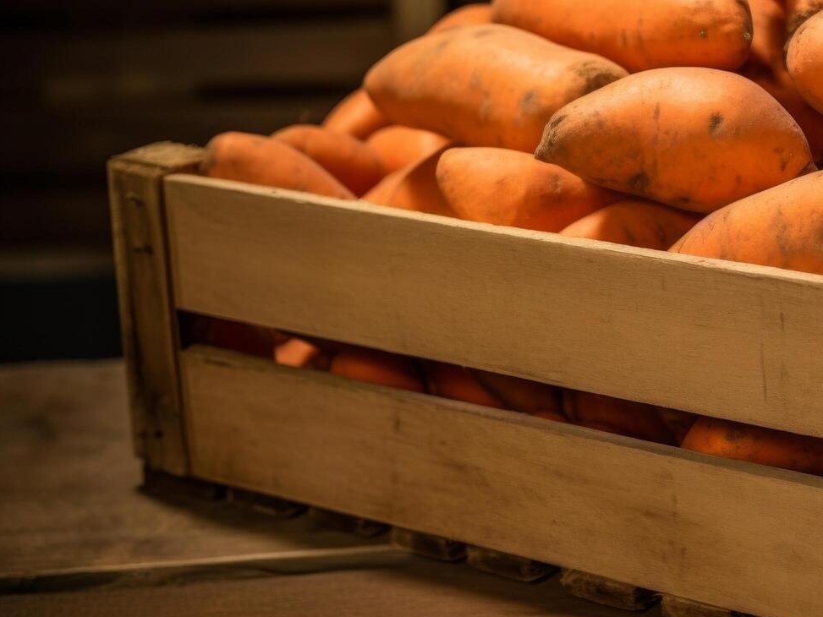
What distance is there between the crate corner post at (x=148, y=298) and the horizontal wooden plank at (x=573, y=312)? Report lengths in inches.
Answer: Approximately 13 in
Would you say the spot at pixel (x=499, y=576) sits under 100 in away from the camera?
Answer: Yes
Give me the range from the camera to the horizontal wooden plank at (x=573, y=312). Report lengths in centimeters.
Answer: Approximately 132 cm
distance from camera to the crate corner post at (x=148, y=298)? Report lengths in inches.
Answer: Approximately 60 in
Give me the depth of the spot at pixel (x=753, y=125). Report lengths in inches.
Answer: Approximately 53 in
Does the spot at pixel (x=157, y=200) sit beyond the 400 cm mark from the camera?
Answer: No
